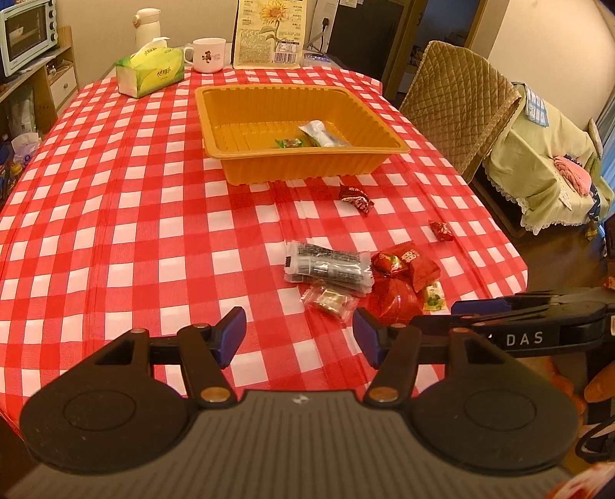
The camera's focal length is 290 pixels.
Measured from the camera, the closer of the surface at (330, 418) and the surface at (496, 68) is the surface at (330, 418).
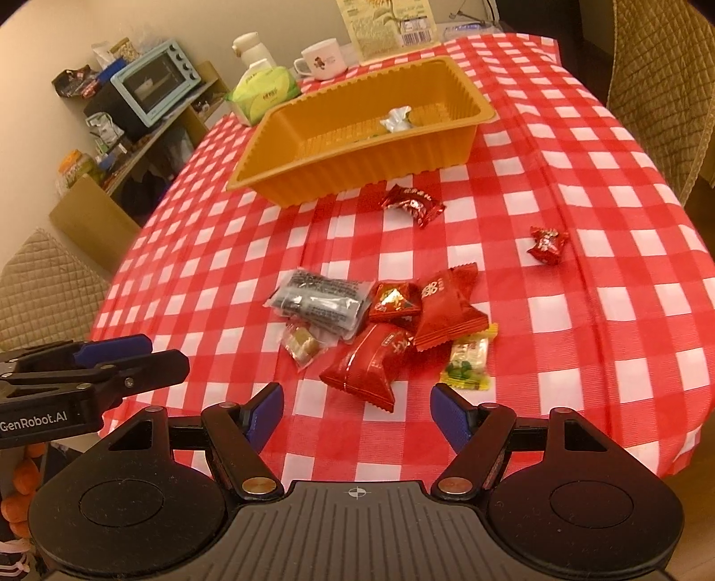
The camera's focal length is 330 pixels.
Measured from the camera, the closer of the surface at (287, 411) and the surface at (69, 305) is the surface at (287, 411).
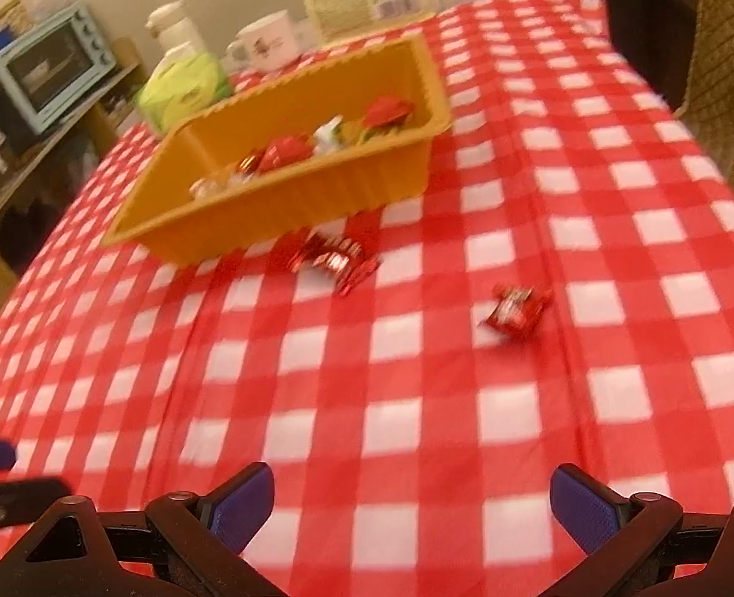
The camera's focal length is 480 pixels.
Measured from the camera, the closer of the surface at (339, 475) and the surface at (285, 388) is the surface at (339, 475).
